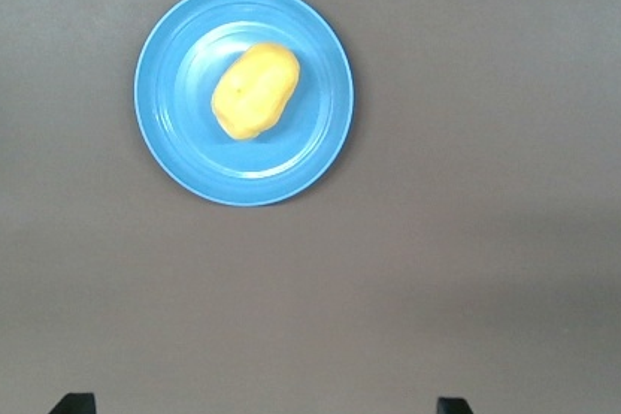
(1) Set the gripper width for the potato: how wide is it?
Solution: about 6.0 centimetres
